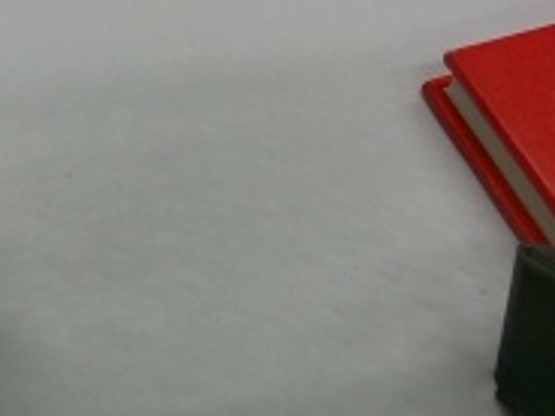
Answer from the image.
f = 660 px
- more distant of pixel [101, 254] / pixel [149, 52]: Pixel [149, 52]
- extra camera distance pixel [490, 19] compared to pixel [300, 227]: 3.2 centimetres
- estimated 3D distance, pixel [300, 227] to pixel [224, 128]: 2.5 centimetres
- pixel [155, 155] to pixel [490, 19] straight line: 7.8 centimetres
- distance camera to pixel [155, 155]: 11.9 centimetres
